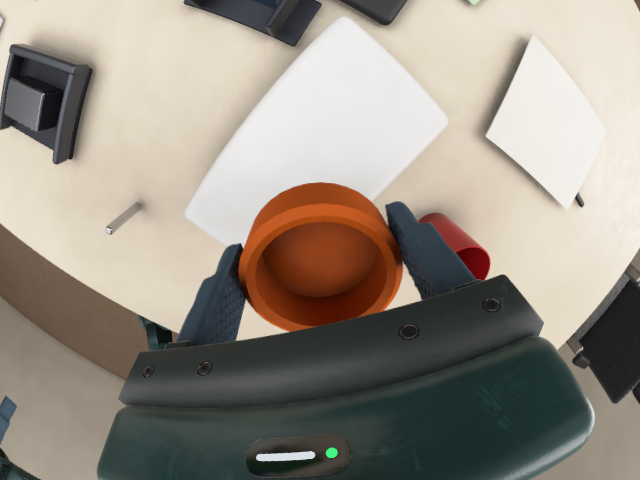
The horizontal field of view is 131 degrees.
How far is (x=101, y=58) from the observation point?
0.21 meters

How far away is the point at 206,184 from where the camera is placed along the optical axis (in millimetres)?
208

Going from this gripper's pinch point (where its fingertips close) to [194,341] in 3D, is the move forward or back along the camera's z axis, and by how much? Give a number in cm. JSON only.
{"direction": "back", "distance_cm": 6.4}

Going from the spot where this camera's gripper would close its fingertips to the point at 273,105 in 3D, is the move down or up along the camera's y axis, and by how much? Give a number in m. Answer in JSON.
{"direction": "up", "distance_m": 0.095}

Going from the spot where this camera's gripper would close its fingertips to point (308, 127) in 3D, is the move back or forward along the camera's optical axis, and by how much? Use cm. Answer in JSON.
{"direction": "forward", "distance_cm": 3.8}

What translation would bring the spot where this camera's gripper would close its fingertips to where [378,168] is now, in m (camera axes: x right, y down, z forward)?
(0.047, -0.054, 0.055)

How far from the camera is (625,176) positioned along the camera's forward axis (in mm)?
307

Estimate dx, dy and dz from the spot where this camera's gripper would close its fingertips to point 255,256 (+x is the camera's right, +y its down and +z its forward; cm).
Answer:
(-2.6, 0.8, -3.0)

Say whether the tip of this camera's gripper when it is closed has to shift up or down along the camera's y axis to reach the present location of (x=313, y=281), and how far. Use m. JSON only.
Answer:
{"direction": "down", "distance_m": 0.025}

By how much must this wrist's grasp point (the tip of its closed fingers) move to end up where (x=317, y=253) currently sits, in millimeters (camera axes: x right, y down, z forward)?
(1, 8, 2)

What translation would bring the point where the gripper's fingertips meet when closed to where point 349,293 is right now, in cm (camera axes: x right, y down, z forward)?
(2.0, 3.3, 1.2)

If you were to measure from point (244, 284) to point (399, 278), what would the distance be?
0.247ft

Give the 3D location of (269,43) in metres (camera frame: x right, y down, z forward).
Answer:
(-0.052, -0.202, 0.235)

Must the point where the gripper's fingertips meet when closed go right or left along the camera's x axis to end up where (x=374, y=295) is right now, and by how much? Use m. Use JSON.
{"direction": "right", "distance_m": 0.031}

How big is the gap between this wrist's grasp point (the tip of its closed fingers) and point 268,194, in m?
0.08

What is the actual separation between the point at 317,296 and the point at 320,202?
0.07 m

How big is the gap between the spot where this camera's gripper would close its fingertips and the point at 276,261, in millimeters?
26

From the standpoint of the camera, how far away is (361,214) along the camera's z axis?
0.12 m

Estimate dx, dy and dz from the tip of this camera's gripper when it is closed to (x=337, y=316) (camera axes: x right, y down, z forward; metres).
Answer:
(0.012, 0.044, 0.001)

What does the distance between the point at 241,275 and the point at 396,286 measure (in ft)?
0.25
